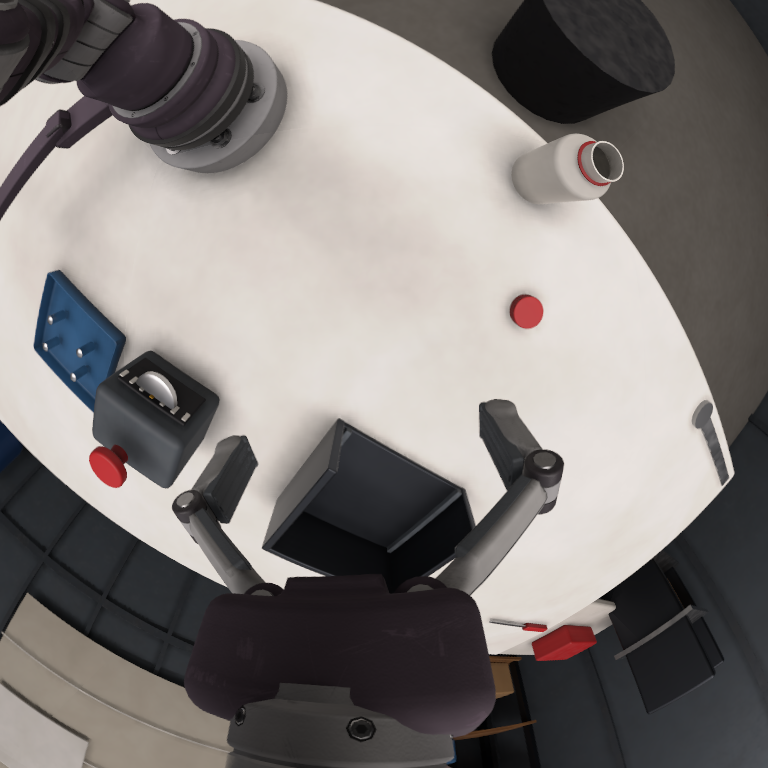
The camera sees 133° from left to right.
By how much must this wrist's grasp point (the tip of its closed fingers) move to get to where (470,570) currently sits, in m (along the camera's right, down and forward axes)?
(0.028, 0.021, -0.065)

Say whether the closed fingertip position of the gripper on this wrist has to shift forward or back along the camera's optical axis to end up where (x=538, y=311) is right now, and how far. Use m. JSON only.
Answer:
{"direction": "forward", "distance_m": 0.247}

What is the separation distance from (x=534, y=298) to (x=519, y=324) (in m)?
0.038

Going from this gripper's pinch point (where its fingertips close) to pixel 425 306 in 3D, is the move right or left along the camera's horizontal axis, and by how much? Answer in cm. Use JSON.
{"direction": "right", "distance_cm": 5.9}

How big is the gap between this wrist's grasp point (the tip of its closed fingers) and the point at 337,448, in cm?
27.6

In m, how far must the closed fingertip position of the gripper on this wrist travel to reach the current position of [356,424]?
0.335

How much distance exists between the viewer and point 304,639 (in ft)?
0.140

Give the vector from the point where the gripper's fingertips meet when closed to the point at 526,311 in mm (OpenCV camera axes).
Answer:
(184, -109, 247)

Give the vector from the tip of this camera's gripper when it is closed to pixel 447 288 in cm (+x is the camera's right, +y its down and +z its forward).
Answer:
(8.5, -13.4, 25.1)

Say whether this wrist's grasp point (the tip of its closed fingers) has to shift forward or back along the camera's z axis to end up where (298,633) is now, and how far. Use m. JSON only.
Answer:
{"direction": "back", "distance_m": 0.084}

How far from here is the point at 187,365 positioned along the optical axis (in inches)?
16.37

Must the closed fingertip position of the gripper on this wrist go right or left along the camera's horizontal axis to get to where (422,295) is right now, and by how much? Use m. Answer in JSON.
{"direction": "right", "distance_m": 0.055}

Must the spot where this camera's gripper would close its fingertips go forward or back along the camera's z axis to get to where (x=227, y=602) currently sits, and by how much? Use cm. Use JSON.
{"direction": "back", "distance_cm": 7.8}

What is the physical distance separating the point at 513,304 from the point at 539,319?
39 mm

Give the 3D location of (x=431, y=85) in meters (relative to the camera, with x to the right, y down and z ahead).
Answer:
(0.054, -0.342, 0.269)

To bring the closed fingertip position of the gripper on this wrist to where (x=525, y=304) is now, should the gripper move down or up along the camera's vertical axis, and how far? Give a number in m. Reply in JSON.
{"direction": "up", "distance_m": 0.117}

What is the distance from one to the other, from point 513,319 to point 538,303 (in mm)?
38

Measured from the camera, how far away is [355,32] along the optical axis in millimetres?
232

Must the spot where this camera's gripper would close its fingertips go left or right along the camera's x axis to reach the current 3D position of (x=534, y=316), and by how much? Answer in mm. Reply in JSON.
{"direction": "right", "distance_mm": 196}

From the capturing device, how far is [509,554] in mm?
613
